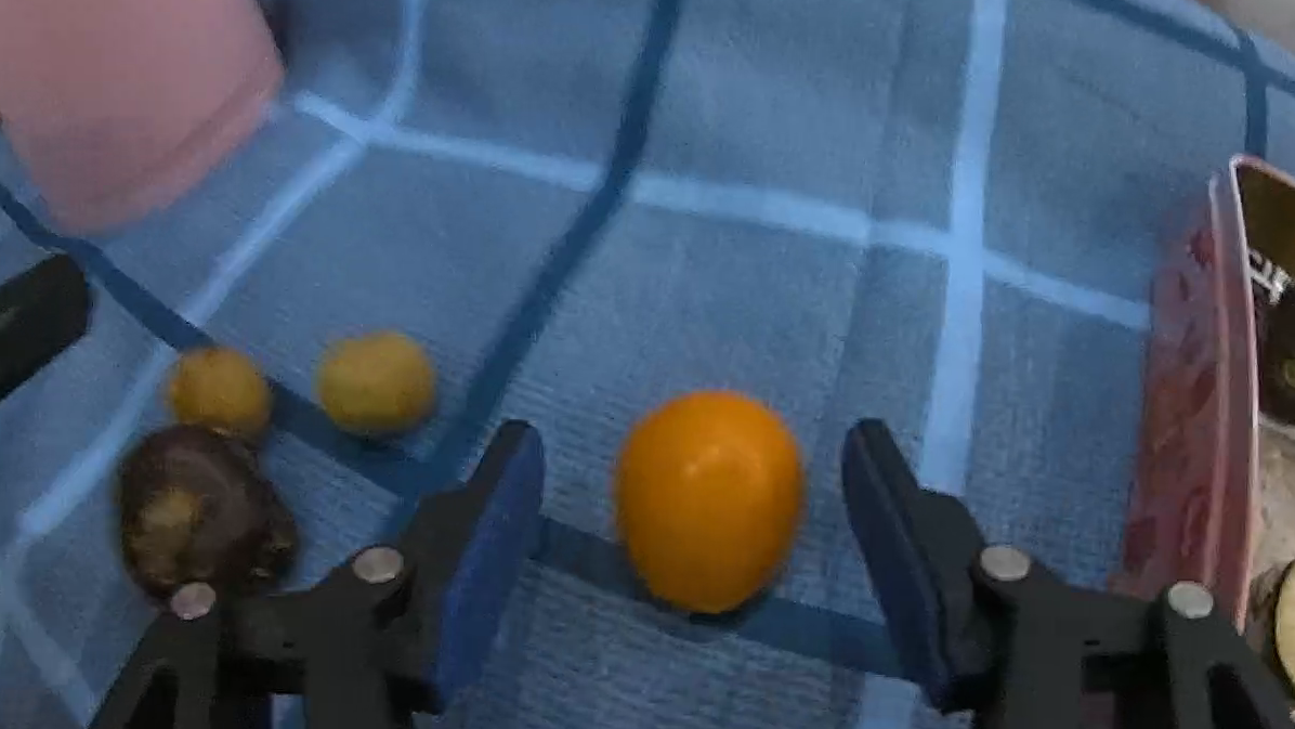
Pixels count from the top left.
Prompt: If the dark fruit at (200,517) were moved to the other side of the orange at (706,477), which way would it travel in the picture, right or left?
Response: right

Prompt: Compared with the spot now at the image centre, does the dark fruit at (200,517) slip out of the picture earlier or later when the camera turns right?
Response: earlier

